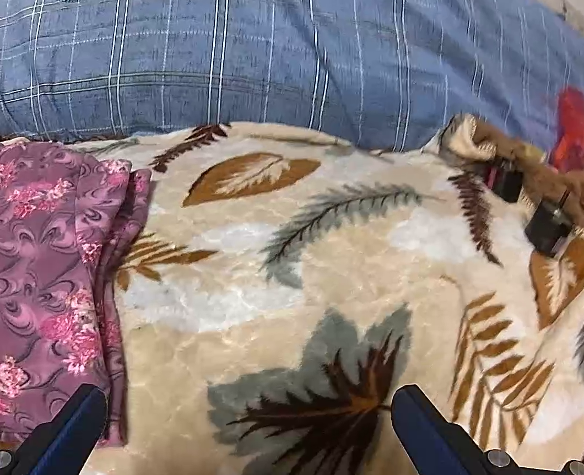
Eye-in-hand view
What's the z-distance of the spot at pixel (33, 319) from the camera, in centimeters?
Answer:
Approximately 15.5 cm
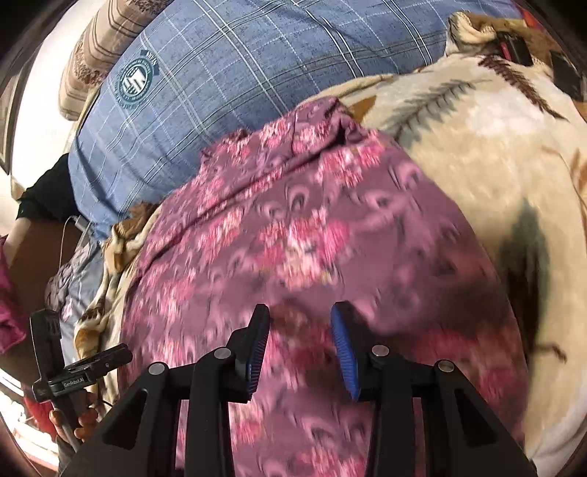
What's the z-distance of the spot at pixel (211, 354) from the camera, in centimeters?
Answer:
Approximately 7.3 cm
